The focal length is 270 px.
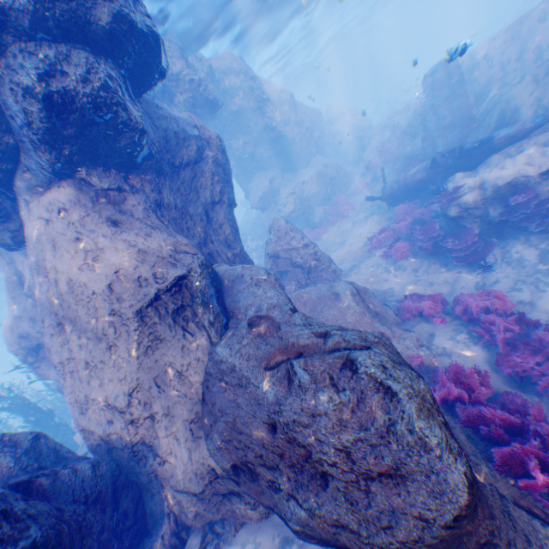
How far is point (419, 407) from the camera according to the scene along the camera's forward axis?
311 centimetres

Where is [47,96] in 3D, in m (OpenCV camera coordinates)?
(-4.07, -3.19, 4.93)

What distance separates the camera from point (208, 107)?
14078 mm

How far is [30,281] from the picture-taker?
859 centimetres

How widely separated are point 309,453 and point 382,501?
0.93 metres

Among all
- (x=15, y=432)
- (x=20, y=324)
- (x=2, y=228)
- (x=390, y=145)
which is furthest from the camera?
(x=390, y=145)

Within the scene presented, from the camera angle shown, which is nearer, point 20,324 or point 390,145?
point 20,324

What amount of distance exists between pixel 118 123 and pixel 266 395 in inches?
247

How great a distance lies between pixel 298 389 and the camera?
3887 millimetres

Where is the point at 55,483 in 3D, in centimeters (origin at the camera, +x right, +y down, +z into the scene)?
(-331, 315, 414)

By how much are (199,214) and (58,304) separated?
14.8ft

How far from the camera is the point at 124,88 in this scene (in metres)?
6.07

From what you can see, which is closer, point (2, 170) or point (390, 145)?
point (2, 170)

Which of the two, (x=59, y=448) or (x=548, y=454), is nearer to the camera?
(x=548, y=454)

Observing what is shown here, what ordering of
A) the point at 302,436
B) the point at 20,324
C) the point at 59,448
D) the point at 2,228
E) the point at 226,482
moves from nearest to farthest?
the point at 302,436, the point at 226,482, the point at 59,448, the point at 2,228, the point at 20,324

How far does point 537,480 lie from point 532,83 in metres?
12.5

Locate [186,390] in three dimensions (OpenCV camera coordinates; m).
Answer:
(-1.67, 2.21, 5.22)

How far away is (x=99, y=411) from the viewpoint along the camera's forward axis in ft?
17.6

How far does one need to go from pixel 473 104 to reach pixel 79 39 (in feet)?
58.3

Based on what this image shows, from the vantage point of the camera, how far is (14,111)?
5.11m

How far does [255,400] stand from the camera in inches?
169

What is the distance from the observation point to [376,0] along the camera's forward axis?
117ft

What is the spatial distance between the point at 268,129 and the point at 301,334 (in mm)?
18804
